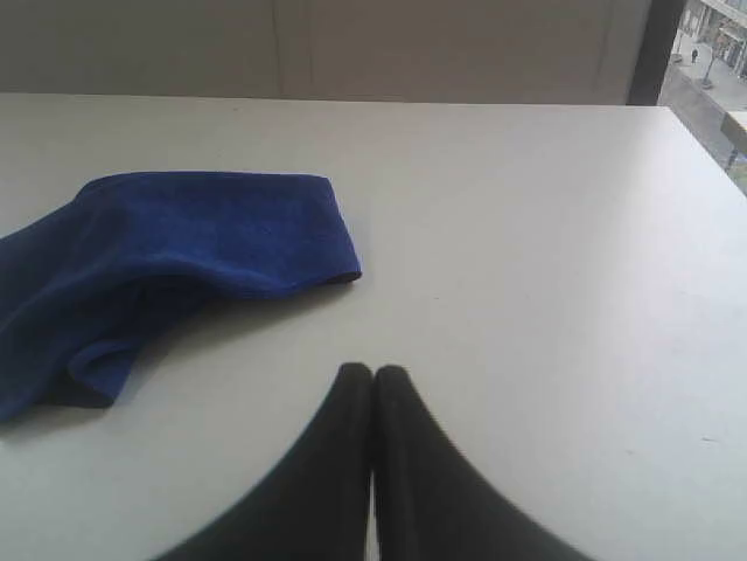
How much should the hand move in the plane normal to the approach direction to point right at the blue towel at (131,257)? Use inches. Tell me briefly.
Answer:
Move 5.5 inches left and 1.9 inches down.
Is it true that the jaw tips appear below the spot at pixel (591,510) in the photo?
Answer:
No.
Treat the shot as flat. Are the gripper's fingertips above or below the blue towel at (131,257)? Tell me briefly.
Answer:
In the shot, the gripper's fingertips are below the blue towel at (131,257).
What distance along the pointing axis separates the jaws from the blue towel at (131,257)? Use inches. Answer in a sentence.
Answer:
Along where the gripper points, the separation between its tips and the blue towel at (131,257) is 8.6 inches.
